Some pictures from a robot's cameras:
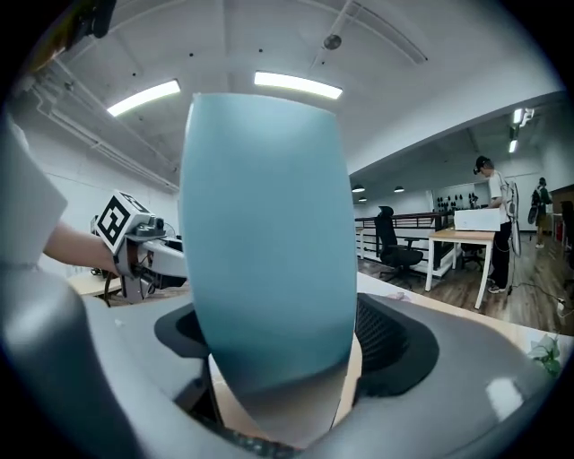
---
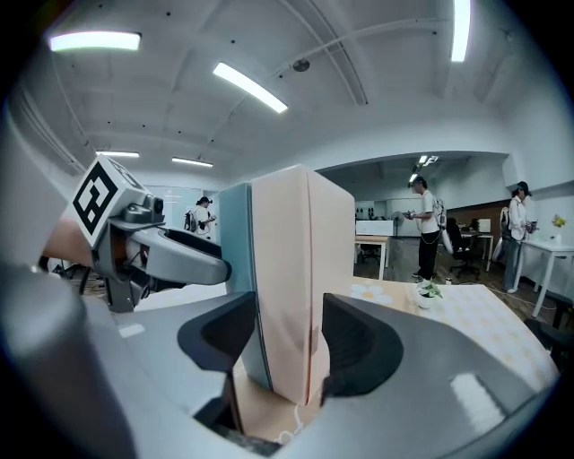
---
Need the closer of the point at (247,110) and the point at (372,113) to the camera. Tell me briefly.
The point at (372,113) is closer to the camera.
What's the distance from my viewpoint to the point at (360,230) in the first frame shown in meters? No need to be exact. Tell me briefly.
Maybe 2.9m.
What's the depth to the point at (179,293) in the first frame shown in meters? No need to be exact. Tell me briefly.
It's roughly 1.8m from the lens.
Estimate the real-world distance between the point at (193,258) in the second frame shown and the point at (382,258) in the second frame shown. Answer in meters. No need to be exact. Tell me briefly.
I get 2.1m.
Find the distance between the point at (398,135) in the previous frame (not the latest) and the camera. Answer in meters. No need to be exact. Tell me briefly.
Close to 1.7m.
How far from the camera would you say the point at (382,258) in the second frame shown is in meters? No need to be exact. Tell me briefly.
I'd say 1.6m.
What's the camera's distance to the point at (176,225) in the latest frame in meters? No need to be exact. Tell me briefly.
Estimated at 3.8m.
